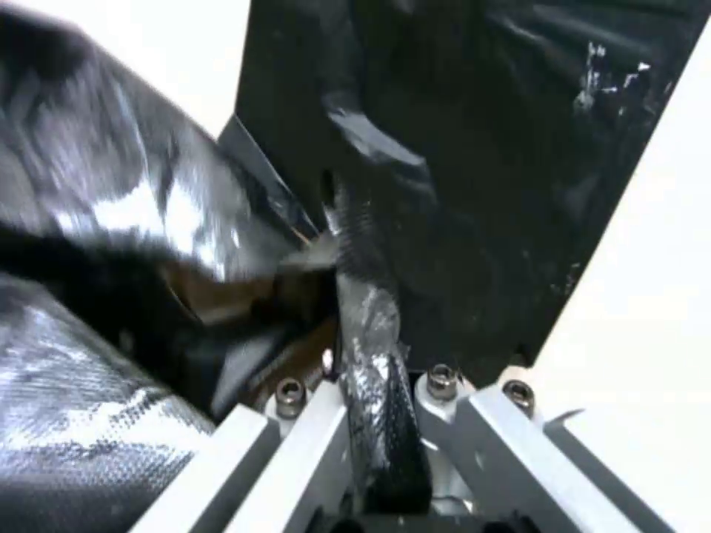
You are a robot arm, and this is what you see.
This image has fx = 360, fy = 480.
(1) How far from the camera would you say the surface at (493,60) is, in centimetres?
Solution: I'd say 22.8 cm.
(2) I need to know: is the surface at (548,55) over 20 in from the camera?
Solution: No.
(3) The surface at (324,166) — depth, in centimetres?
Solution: The camera is 30.8 cm from the surface at (324,166).
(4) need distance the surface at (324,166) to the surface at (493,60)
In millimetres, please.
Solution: Roughly 145 mm.
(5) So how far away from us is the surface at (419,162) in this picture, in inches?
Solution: That's 10.6 in.
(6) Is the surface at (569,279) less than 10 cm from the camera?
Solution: No.
